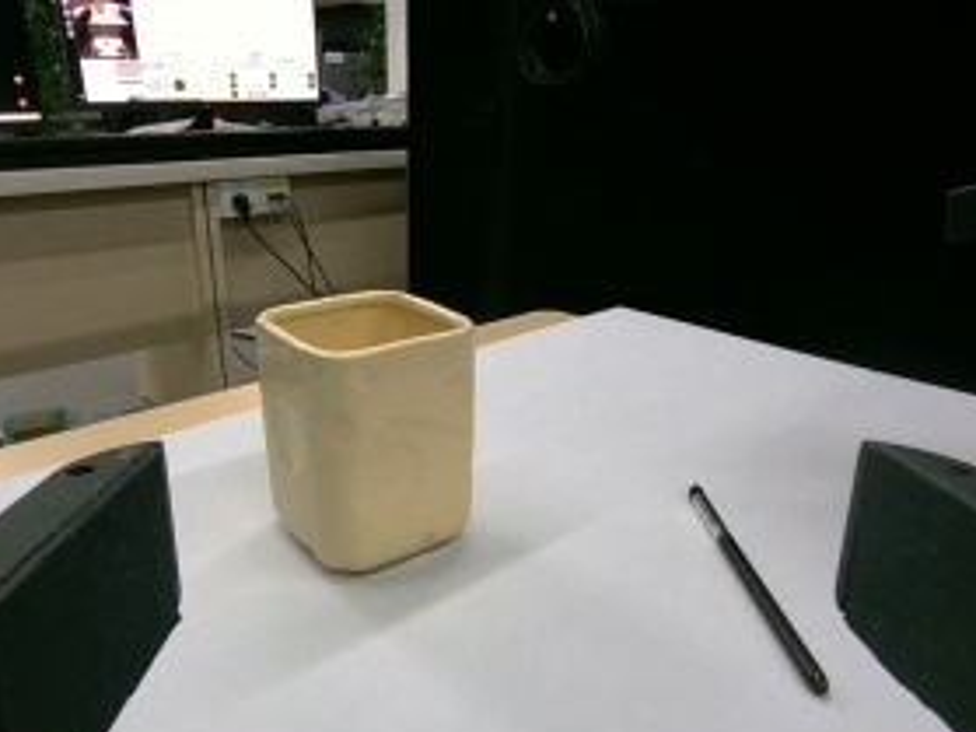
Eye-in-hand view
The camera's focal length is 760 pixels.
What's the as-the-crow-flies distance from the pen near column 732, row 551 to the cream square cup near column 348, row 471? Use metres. 0.186
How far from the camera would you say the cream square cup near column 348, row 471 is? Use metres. 0.319
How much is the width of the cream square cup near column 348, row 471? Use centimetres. 9.5
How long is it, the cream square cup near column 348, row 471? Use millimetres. 134
